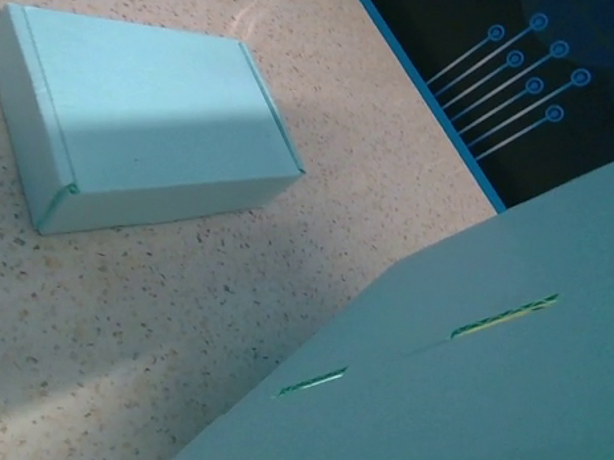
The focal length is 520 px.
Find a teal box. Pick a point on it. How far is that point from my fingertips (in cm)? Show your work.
Where the fingertips would meet: pixel (239, 362), depth ≈ 9.3 cm
Teal box: pixel (142, 123), depth ≈ 25.1 cm
Ahead = object depth - fingertip depth = 25.1 - 9.3 = 15.8 cm
Right of the fingertips ≈ -4.5 cm
Down from the fingertips ≈ -5.8 cm
Distance = sqrt(ahead^2 + right^2 + down^2) = sqrt(15.8^2 + (-4.5)^2 + (-5.8)^2) = 17.4 cm
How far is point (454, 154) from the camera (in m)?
0.562
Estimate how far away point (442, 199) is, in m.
0.489
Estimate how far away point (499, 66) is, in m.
0.584
